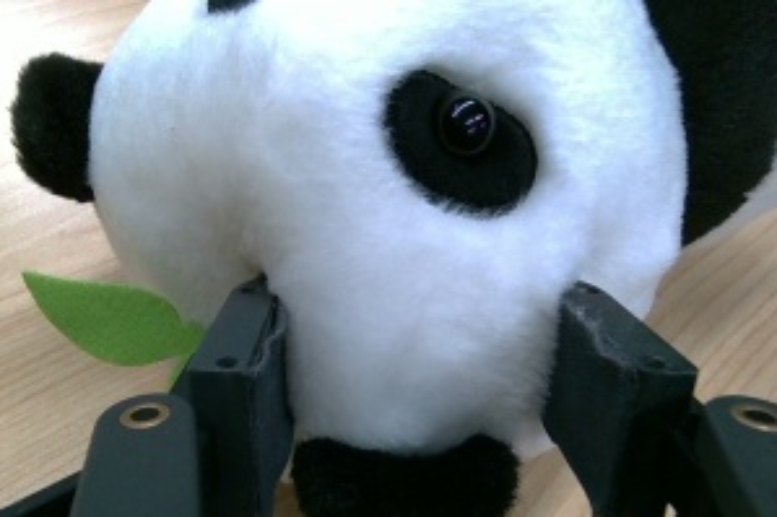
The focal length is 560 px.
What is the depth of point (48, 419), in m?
0.142
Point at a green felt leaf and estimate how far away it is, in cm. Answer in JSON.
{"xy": [123, 326], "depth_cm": 14.1}
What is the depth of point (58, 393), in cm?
14.6
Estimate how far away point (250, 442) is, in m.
0.074
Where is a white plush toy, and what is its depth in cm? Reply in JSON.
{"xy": [427, 157], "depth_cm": 9.2}
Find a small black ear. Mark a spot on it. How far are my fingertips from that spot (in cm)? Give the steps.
Where the fingertips would meet: at (407, 343), depth ≈ 11.2 cm
Small black ear: at (50, 107), depth ≈ 12.5 cm
Ahead = object depth - fingertip depth = 12.5 - 11.2 = 1.3 cm
Right of the fingertips ≈ -7.9 cm
Down from the fingertips ≈ -5.2 cm
Distance = √(ahead² + right² + down²) = √(1.3² + (-7.9)² + (-5.2)²) = 9.5 cm
